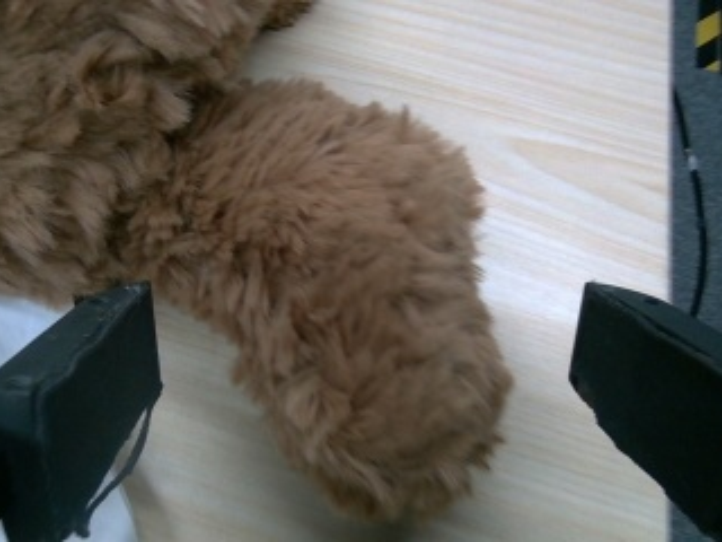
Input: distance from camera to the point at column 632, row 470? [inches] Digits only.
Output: 5.6
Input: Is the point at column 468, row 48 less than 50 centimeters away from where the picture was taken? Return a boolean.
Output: true
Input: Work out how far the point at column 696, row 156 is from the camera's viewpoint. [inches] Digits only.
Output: 39.4
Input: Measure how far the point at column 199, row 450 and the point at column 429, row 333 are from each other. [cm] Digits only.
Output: 7.8
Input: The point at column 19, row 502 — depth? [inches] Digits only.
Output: 2.3
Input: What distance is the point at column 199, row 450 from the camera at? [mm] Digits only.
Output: 131
